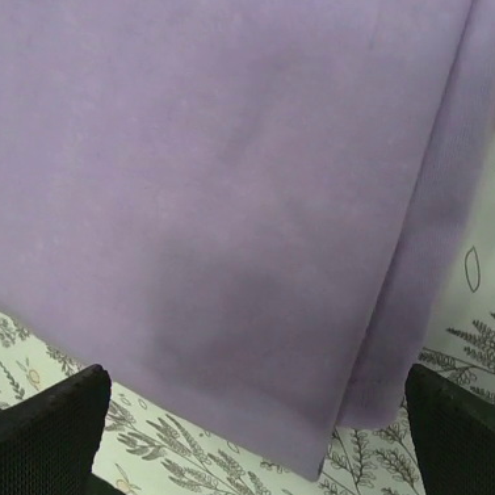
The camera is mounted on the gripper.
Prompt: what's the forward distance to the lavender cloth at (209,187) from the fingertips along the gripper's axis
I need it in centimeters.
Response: 4.6

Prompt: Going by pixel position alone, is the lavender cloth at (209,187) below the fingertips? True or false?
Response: false

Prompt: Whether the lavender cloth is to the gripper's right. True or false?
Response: false

